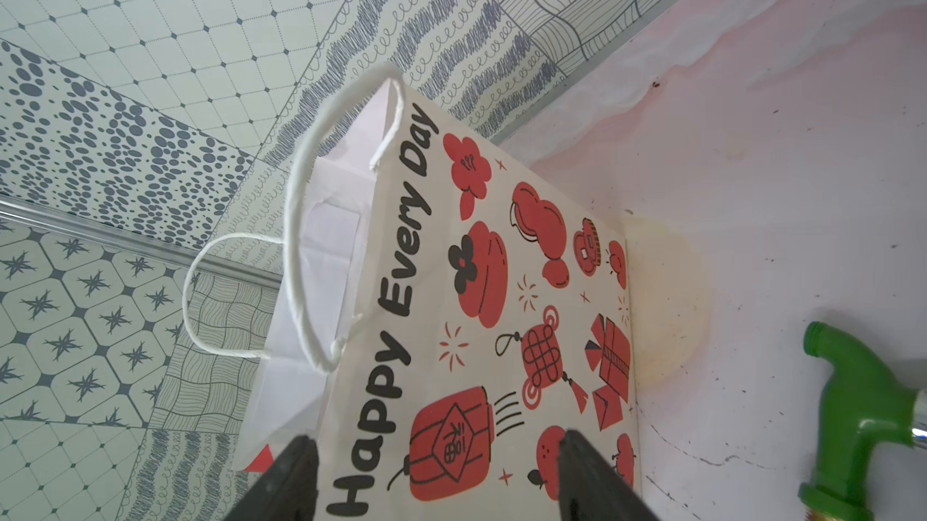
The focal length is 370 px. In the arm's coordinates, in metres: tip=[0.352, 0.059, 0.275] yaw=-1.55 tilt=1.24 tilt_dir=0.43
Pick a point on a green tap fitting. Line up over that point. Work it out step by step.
Green tap fitting: at (867, 420)
Where the gripper would land: (741, 488)
Error right in the image ≈ 0.073 m
Error up in the image ≈ 0.026 m
Image right, in the arm's axes = (cos(yaw), sin(yaw)) = (cos(-1.55), sin(-1.55)) = (0.021, -1.000)
Image up, in the arm's axes = (-sin(yaw), cos(yaw)) = (1.000, 0.021)
Move = error right * image right + error up * image up = 0.073 * (0.021, -1.000) + 0.026 * (1.000, 0.021) = (0.028, -0.072) m
New position = tip + move = (0.352, 0.059) + (0.028, -0.072) = (0.380, -0.013) m
Length of the move = sqrt(0.028^2 + (-0.072)^2) = 0.077 m
Already lined up (within 0.02 m)? 0.077 >= 0.02, so no
